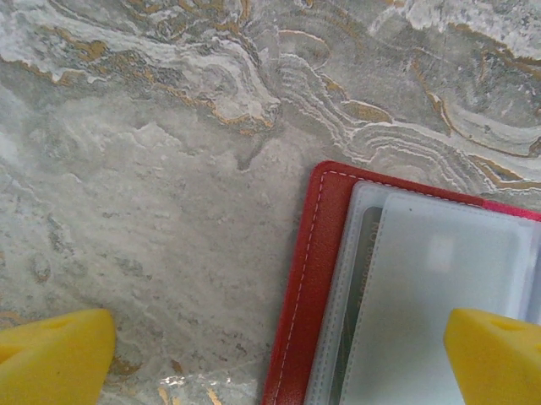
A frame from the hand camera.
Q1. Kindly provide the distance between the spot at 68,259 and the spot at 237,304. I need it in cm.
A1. Close to 5.0 centimetres.

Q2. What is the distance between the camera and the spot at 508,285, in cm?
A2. The camera is 11.0 centimetres from the spot at 508,285.

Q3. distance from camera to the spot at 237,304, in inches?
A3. About 3.9 inches.

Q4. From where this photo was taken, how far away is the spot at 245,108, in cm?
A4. The depth is 9.8 centimetres.

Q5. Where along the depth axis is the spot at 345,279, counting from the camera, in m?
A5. Depth: 0.104 metres.

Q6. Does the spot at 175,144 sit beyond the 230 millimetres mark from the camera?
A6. no

